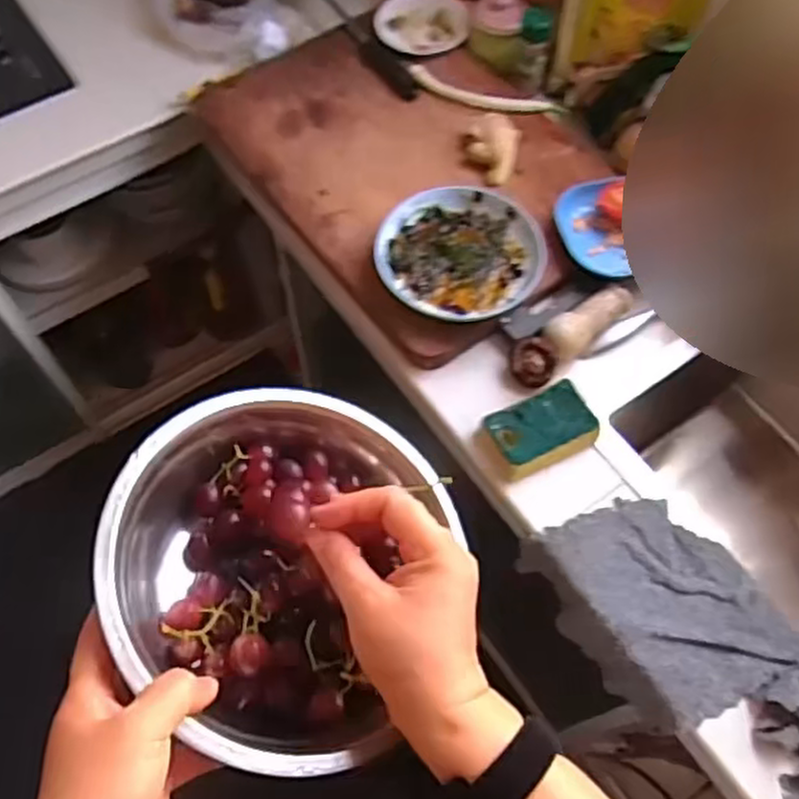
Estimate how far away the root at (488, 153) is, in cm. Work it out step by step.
Opposite edges: (492, 113), (492, 186)
Physical span ≈ 8.8 cm
Apparent span = 186 − 113 = 73 px
Focal length ≈ 760 px
Depth = focal length × physical span / apparent span = 760 × 8.8 / 73 = 91.6 cm
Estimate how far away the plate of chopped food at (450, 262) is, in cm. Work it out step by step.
Opposite edges: (372, 253), (548, 253)
Physical span ≈ 19.2 cm
Apparent span = 548 − 372 = 176 px
Depth = focal length × physical span / apparent span = 760 × 19.2 / 176 = 82.9 cm
